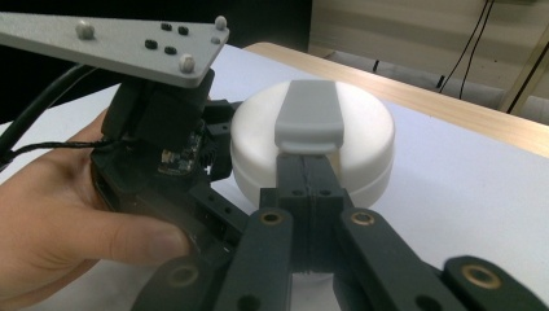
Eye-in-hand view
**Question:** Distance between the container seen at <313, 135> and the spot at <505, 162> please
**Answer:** 26.8 centimetres.

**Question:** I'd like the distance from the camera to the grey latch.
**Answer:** 10.1 centimetres.

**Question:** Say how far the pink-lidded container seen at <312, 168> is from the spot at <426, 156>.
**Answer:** No pink-lidded container visible.

